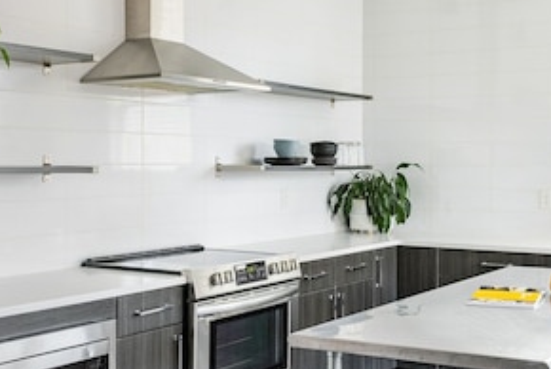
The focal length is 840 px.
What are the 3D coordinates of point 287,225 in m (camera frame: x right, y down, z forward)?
(0.08, 0.25, 5.25)

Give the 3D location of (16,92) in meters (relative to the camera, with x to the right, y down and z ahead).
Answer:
(-1.06, -0.39, 3.65)

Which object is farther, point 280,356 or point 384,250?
point 384,250

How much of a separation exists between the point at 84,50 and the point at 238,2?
1.17 m

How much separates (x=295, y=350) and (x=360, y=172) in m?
1.97

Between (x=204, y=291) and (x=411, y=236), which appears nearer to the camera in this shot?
(x=204, y=291)

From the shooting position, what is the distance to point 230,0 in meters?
4.77

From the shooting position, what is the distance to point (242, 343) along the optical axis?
12.6ft

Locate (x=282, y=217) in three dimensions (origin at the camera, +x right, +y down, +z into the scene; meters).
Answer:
(0.05, 0.20, 5.20)

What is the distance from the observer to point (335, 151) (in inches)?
205

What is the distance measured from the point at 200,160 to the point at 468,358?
105 inches

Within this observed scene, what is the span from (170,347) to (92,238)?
0.73 metres

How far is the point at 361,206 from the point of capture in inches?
217

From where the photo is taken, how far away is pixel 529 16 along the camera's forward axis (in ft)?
17.1

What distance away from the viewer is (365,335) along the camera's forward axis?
2.37 m

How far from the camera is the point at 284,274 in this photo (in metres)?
4.02

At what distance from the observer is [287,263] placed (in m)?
4.05

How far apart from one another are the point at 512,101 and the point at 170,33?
7.70ft

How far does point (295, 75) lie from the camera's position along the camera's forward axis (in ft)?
17.3

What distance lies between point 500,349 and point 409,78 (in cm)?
377

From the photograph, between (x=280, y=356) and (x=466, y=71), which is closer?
(x=280, y=356)
